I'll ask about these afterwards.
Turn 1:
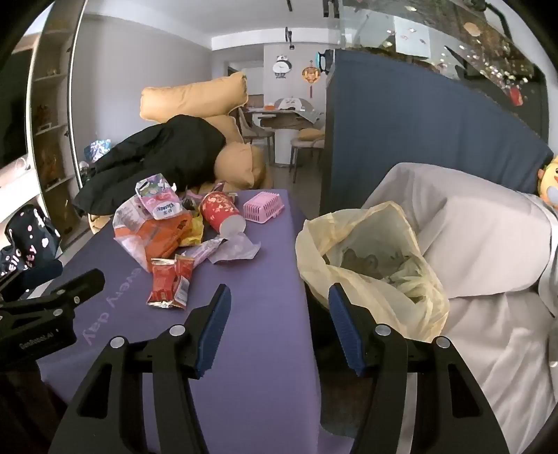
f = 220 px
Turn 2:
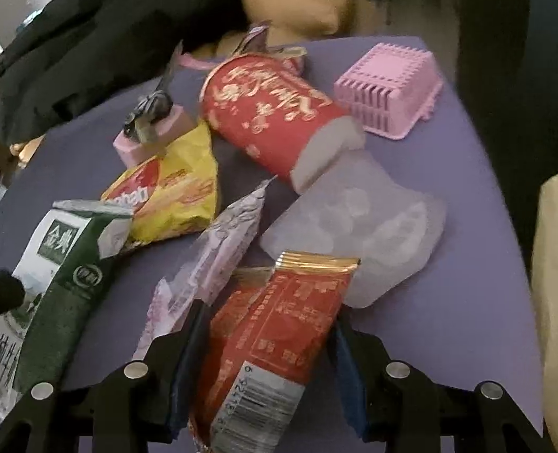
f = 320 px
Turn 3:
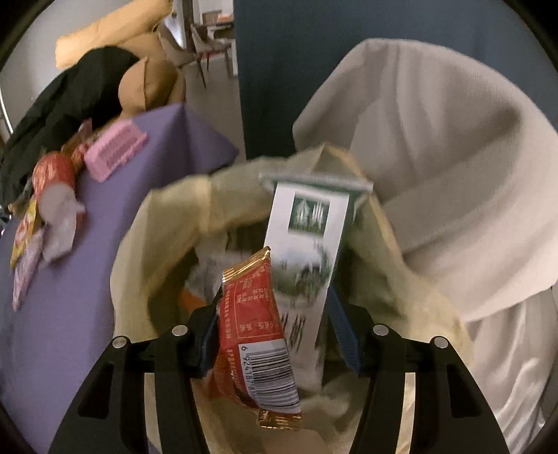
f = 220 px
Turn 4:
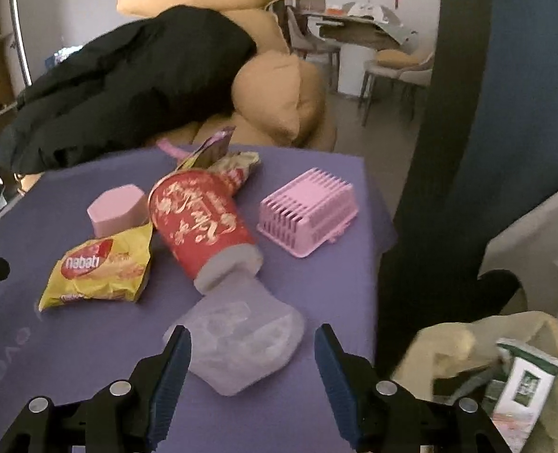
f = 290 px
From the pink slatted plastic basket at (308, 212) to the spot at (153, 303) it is 0.139 metres.
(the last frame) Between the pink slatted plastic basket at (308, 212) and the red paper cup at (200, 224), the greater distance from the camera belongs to the pink slatted plastic basket.
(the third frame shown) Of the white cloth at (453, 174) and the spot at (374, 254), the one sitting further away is the spot at (374, 254).
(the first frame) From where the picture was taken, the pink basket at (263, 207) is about 0.419 metres away.
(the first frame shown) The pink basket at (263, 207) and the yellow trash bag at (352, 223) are 0.173 metres apart.
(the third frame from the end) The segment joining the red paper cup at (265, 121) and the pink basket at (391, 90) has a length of 0.088 metres.
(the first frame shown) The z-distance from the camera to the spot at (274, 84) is 3.589 metres.
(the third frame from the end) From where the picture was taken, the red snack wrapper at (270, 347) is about 0.092 metres away.
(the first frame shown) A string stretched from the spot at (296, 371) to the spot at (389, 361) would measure 0.150 metres.
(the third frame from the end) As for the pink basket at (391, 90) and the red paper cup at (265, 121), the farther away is the pink basket.
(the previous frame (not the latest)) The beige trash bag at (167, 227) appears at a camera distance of 0.149 metres.
